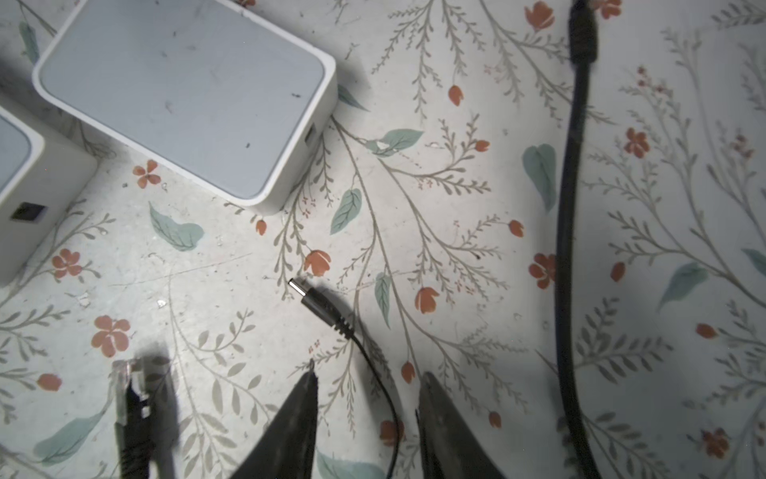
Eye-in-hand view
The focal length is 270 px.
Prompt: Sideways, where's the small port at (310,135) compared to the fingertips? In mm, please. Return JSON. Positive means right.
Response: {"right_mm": -24}

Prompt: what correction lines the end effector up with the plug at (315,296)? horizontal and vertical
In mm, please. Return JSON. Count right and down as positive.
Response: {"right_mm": -23, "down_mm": -9}

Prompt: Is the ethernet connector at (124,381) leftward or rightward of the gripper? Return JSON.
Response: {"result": "left"}

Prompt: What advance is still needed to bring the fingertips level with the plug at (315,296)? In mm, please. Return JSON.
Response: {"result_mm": 35}

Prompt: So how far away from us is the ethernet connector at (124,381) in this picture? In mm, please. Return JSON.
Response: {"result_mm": 106}

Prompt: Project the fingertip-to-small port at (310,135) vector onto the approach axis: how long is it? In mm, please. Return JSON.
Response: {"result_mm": 63}

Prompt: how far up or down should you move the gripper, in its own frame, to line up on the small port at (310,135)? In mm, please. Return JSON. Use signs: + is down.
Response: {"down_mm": -70}

